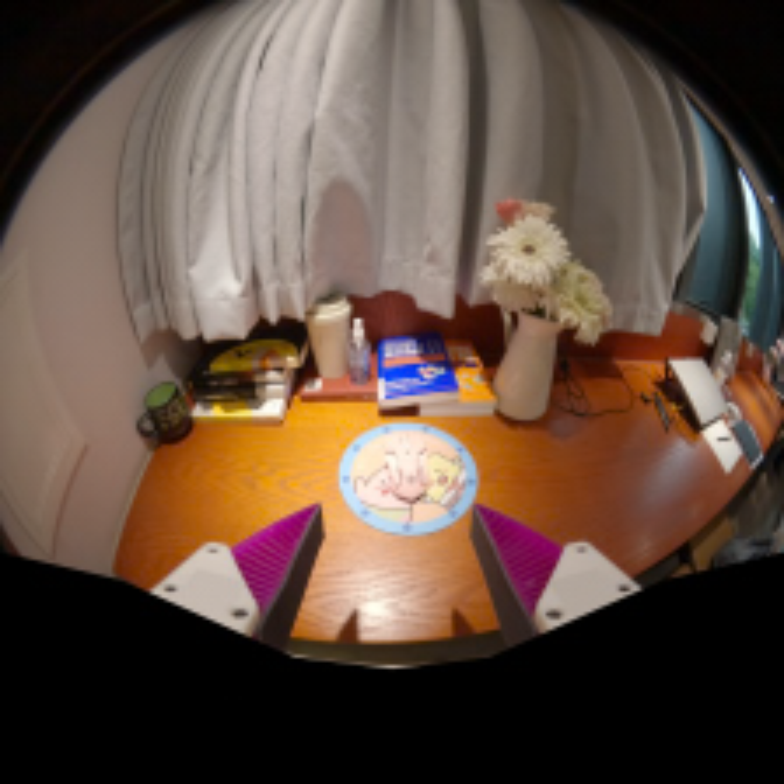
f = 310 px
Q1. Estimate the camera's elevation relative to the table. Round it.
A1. 41 centimeters

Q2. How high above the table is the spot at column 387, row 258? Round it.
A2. 24 centimeters

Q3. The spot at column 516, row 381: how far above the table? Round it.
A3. 8 centimeters

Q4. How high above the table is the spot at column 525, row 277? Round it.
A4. 30 centimeters

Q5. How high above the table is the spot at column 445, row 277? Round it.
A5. 25 centimeters

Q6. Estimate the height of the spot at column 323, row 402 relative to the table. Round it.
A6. 0 centimeters

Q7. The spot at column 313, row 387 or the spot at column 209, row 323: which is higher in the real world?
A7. The spot at column 209, row 323

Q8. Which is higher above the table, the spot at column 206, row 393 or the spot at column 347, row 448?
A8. The spot at column 206, row 393

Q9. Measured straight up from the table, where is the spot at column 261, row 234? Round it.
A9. 34 centimeters

